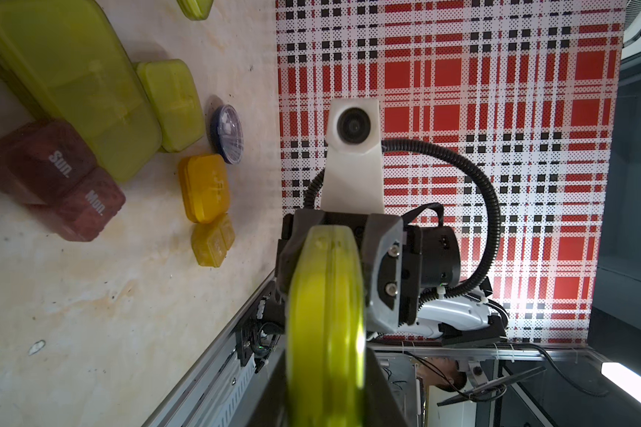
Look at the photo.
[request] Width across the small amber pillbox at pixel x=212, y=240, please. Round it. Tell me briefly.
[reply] Around 2 inches, I'd say.
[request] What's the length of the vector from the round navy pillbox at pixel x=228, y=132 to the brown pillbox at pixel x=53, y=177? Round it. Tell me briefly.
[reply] ~9 inches
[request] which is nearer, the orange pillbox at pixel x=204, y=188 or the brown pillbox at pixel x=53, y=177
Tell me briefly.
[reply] Pretty sure it's the brown pillbox.
